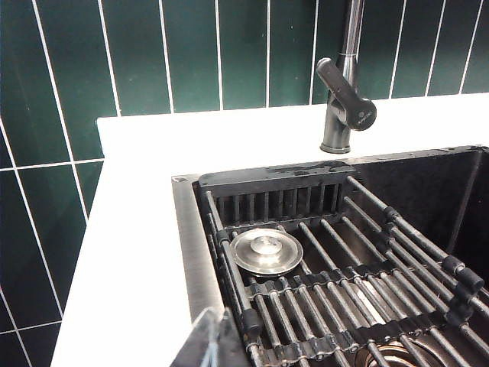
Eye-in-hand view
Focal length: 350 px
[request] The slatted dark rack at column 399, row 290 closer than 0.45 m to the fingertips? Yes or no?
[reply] Yes
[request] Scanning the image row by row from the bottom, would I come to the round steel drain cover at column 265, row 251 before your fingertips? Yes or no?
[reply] No.
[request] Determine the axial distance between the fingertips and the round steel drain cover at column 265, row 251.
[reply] Approximately 24.4 cm.
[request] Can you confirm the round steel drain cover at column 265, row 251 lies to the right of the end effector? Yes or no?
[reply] Yes
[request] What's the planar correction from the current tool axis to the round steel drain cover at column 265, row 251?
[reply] 2.3 cm to the right / 17.9 cm down.
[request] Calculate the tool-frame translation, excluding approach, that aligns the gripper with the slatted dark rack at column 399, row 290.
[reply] 16.2 cm to the right / 19.3 cm down.
